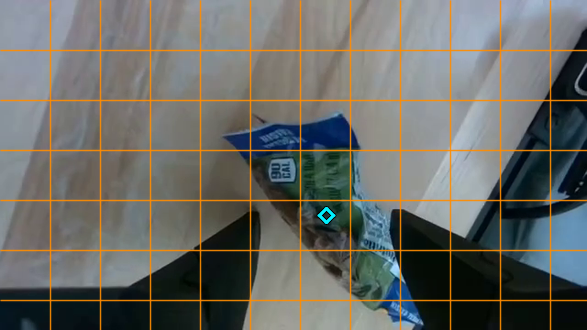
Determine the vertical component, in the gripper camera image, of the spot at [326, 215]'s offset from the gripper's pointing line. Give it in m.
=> up: 0.007
